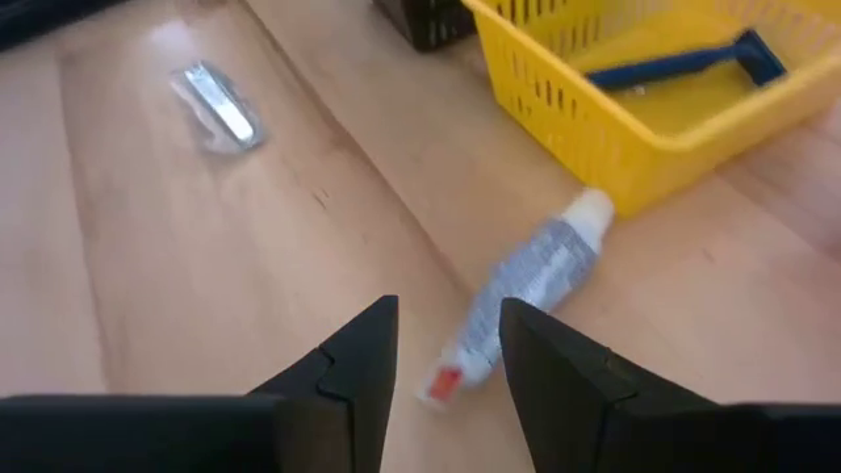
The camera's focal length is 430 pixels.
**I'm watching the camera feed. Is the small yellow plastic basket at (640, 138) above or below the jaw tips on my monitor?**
The small yellow plastic basket at (640, 138) appears above the jaw tips in the shot.

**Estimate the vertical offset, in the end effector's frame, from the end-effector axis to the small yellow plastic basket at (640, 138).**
In the eye-in-hand camera, the up/down gap between the gripper's aim and the small yellow plastic basket at (640, 138) is 4.0 centimeters up.

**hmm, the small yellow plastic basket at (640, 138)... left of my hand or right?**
Relative to my fingers, the small yellow plastic basket at (640, 138) is on my right.

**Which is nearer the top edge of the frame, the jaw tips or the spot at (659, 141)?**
The spot at (659, 141) is nearer the top of the frame than the jaw tips.

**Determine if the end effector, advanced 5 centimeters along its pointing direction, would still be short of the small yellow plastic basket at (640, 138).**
no

